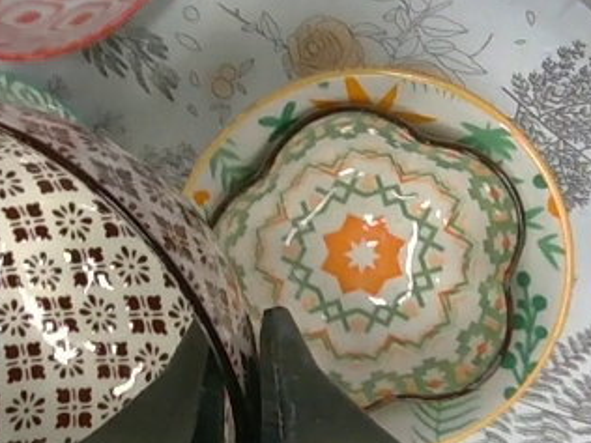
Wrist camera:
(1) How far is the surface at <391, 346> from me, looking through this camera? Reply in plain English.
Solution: That's 25.5 cm.
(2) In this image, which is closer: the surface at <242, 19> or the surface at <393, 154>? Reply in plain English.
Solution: The surface at <393, 154> is nearer.
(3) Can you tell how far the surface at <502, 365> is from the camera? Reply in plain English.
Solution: Roughly 23.1 cm from the viewpoint.
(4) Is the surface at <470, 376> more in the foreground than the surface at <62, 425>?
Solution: No
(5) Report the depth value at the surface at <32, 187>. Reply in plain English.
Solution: Estimated at 15.4 cm.
